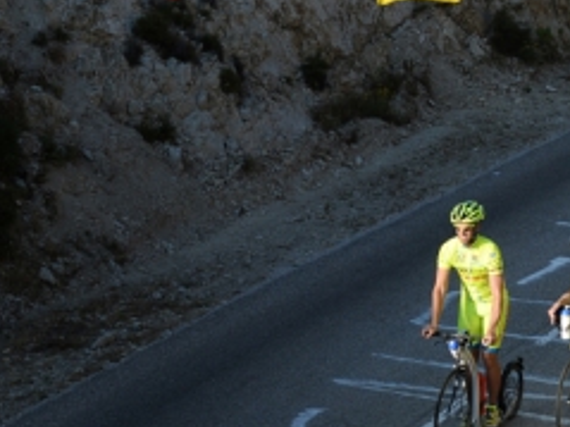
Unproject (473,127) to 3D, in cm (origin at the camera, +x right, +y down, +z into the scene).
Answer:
(298, -136, 2279)

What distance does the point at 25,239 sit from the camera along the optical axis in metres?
17.7

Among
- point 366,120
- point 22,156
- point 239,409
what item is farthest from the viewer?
point 366,120

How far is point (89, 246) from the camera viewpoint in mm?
18176

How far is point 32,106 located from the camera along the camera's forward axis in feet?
62.8

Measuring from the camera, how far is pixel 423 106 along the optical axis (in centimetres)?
2353

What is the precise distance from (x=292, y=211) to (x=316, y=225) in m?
0.71

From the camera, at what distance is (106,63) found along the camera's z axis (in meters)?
20.5

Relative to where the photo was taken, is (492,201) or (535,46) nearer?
(492,201)

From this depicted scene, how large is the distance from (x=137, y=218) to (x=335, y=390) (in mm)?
5882

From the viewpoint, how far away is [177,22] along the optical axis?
2178 cm

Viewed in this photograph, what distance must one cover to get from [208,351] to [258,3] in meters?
9.20

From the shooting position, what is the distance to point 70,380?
1490 centimetres

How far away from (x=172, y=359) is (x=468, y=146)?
8.20 meters

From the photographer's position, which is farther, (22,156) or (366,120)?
(366,120)

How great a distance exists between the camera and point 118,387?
1454 cm

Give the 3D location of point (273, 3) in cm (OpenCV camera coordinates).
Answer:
(-18, -335, 2327)

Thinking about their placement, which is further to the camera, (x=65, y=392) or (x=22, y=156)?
(x=22, y=156)

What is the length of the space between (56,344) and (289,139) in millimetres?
6712

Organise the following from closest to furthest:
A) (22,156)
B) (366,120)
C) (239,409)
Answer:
(239,409), (22,156), (366,120)

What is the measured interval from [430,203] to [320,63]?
462 cm

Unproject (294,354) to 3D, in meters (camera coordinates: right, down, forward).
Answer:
(0.10, 1.44, 14.83)

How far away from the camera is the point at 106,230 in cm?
1852
